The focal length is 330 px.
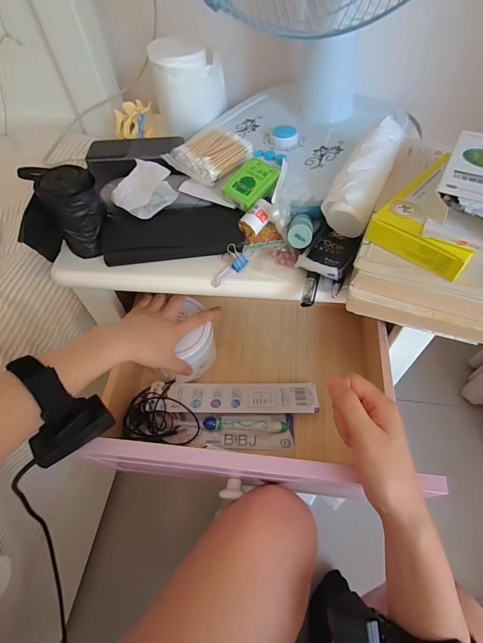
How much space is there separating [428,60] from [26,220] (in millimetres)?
641

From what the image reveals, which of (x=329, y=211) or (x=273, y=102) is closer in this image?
(x=329, y=211)

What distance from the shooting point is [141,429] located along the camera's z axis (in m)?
0.464

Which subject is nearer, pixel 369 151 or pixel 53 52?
pixel 369 151

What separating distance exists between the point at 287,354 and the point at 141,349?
25.1 centimetres

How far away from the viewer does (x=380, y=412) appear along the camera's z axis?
0.883 feet

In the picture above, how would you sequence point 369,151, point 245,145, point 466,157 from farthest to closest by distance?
point 245,145 > point 369,151 > point 466,157

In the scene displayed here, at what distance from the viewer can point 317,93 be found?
0.462m

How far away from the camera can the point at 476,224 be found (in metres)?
0.286

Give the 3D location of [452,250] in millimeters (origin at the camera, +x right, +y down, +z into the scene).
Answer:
(171, -58, 269)

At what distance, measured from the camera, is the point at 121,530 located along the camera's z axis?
26.84 inches

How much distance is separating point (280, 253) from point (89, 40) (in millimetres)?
449

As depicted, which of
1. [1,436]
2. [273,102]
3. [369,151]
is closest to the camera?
[1,436]

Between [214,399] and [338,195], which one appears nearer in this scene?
[338,195]

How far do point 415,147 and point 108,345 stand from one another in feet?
1.420

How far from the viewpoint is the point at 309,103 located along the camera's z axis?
47.0 cm

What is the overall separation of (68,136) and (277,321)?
1.591 ft

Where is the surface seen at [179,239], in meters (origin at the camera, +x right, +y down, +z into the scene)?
(-0.095, -0.127, 0.509)

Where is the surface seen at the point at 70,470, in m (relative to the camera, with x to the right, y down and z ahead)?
(-0.251, 0.219, 0.486)

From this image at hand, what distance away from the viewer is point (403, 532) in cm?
24.0

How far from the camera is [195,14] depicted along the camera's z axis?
1.614 feet

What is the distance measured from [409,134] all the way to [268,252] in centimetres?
37.9

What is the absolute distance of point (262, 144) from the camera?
17.68 inches
